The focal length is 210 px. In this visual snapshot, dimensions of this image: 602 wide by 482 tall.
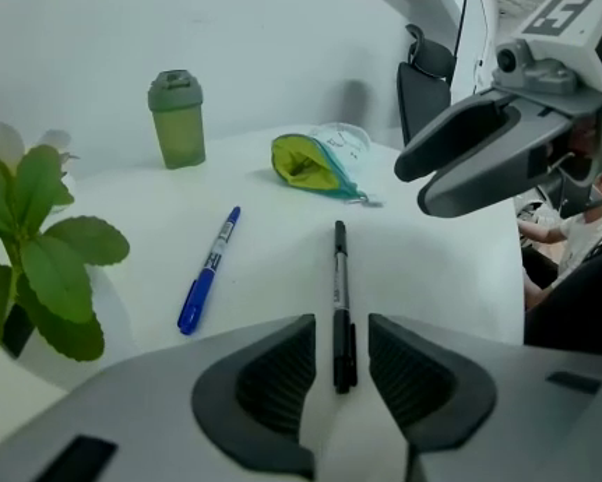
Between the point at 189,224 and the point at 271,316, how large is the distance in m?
0.14

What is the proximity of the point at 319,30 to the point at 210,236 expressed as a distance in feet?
2.49

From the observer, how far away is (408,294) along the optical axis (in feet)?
0.50

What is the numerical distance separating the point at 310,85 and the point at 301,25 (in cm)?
20.4

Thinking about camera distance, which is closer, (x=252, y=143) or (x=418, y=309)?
(x=418, y=309)

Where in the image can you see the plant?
(31, 242)

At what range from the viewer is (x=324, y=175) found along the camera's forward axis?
0.866 feet

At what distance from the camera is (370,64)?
0.72 m

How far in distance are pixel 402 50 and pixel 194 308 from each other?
1.40 metres

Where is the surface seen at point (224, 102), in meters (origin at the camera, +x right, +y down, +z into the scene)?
(-0.219, -0.358, 0.489)

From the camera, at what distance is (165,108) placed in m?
0.26

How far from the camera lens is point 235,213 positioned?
222 millimetres

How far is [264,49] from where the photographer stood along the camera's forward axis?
1.502 feet

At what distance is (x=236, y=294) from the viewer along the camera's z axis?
15.9 cm

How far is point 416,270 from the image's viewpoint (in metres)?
0.17

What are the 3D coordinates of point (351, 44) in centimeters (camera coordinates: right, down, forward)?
(16.4, -77.1, 60.0)

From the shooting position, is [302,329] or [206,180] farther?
[206,180]

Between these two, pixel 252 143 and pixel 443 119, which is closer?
pixel 443 119
